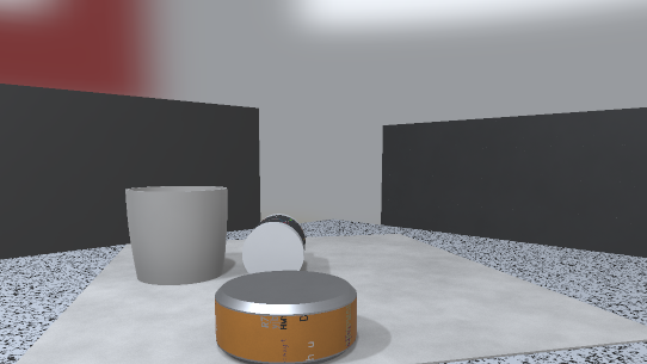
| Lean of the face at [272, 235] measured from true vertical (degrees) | 0 deg |
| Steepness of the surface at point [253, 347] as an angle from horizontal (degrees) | 90 deg |
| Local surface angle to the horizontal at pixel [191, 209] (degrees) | 88 deg |
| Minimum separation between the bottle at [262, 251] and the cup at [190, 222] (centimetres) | 2.2 cm |
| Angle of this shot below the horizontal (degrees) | 3 deg |
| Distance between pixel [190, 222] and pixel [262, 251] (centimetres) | 6.7 cm |
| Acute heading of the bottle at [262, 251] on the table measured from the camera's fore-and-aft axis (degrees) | 1 deg |
